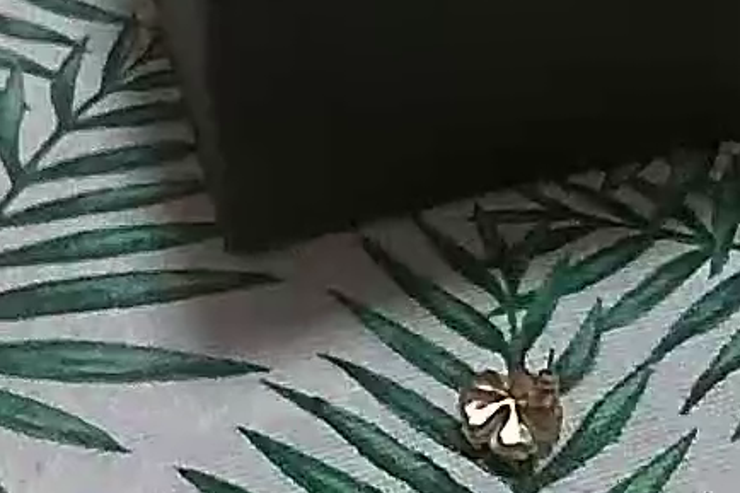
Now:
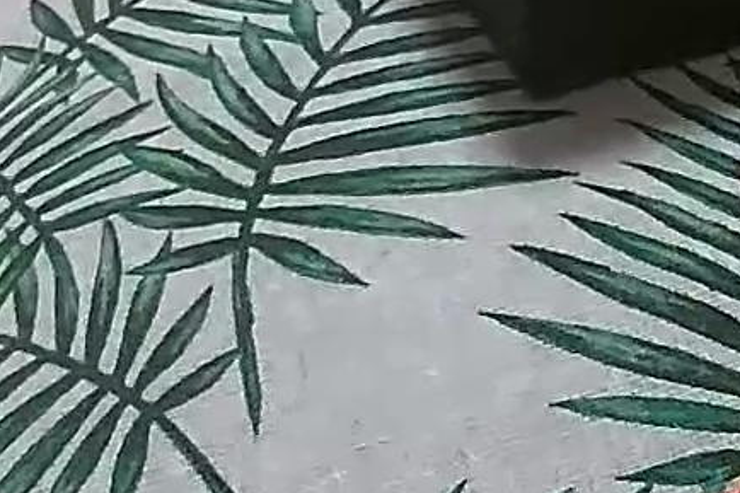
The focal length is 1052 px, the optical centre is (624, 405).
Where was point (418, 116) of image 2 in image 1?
[103, 270]
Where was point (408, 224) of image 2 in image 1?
[68, 425]
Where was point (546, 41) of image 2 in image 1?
[247, 196]
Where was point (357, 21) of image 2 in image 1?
[64, 123]
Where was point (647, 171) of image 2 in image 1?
[349, 372]
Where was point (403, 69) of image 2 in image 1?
[100, 197]
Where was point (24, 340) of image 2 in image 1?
out of view
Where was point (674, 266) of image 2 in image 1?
out of view
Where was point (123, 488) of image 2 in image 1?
out of view
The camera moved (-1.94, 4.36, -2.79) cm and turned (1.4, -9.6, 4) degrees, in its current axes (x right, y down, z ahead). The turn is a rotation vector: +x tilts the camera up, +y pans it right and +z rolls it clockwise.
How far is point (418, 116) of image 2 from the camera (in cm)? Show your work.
Match in image 1: (103, 270)
Lens distortion: too large to triangulate
Depth ≈ 20.0 cm
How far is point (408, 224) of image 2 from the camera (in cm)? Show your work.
Match in image 1: (68, 425)
Lens distortion: too large to triangulate
Depth ≈ 18.1 cm
